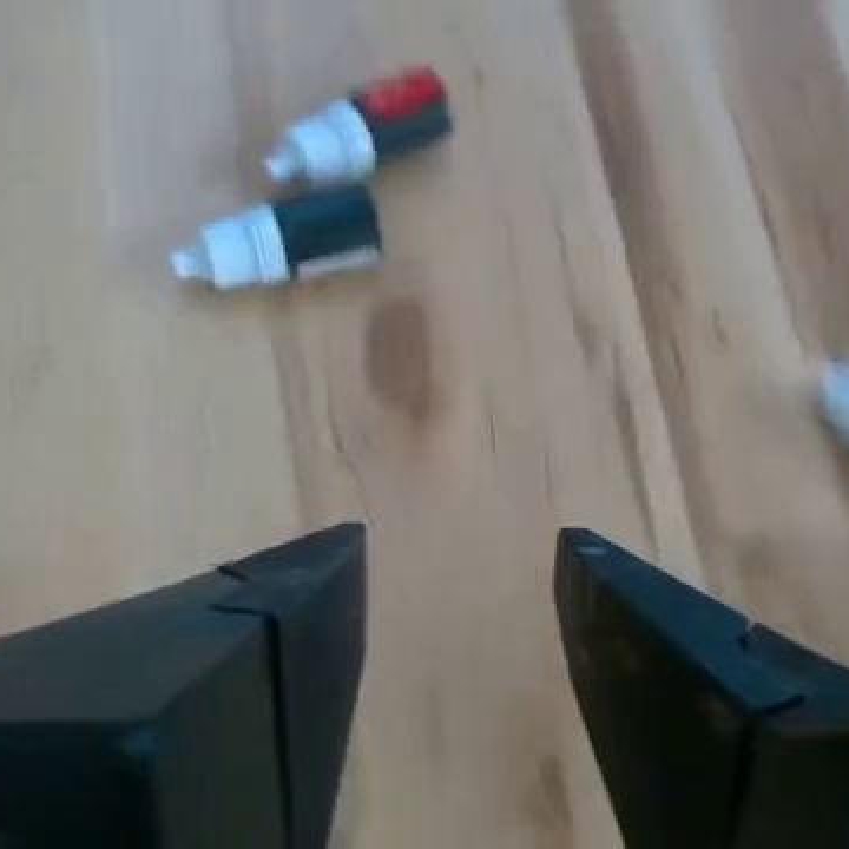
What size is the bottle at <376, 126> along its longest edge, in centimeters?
5

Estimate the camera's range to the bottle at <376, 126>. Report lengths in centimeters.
18

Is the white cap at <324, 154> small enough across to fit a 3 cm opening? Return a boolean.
True

